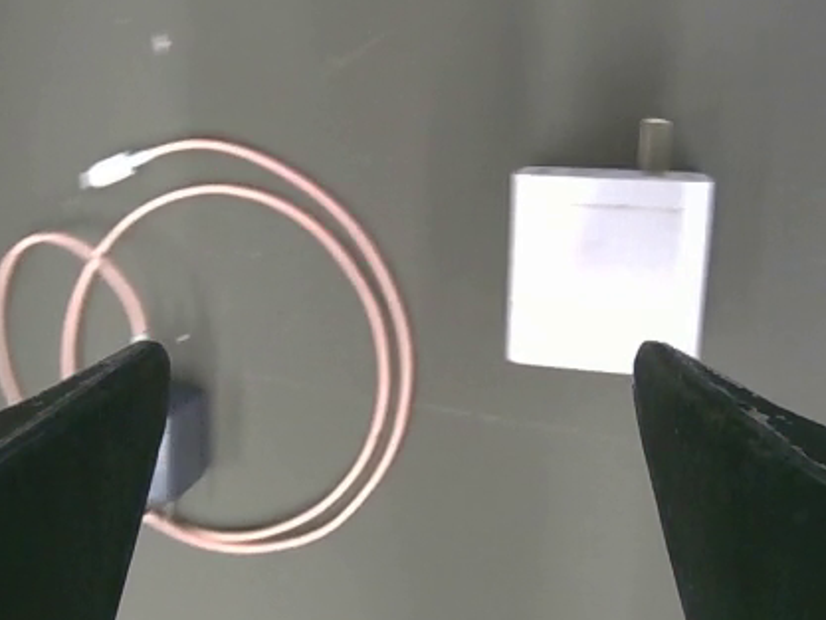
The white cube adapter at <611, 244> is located 3.5 inches from the end effector's fingertips.
